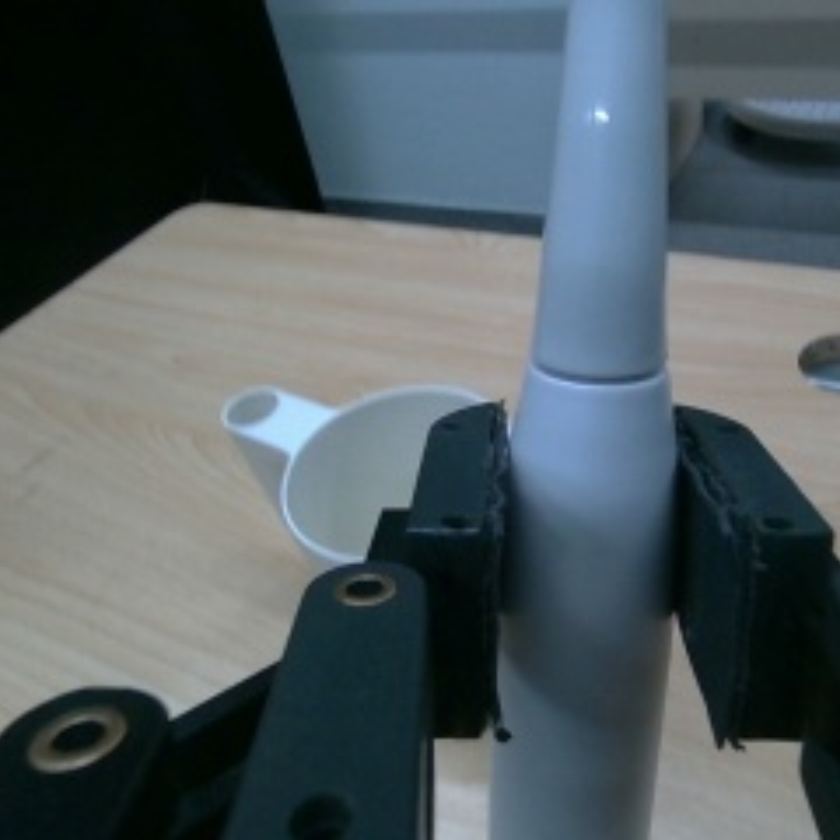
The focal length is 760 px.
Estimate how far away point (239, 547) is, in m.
0.354
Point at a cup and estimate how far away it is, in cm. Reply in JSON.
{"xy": [330, 456], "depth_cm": 25.9}
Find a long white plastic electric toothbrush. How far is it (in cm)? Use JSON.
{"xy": [586, 579], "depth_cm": 9.0}
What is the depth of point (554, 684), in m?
0.095
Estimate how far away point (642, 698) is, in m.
0.099
